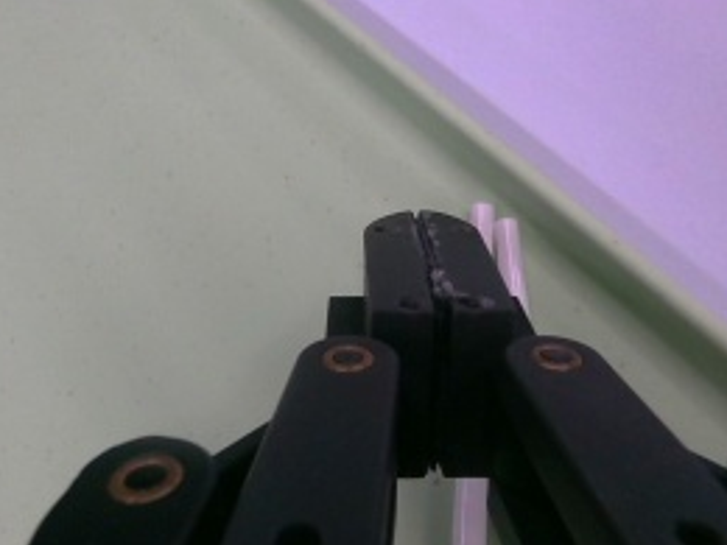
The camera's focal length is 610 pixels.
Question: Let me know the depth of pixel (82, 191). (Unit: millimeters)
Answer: Estimated at 142 millimeters.

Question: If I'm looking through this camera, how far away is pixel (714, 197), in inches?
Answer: Roughly 4.1 inches.

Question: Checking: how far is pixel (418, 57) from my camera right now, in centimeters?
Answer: Maybe 12.8 centimeters.

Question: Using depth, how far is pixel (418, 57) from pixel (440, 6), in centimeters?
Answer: About 1.3 centimeters.

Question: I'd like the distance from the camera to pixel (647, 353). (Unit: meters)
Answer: 0.096 meters or so.

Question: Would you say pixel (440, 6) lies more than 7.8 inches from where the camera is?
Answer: no

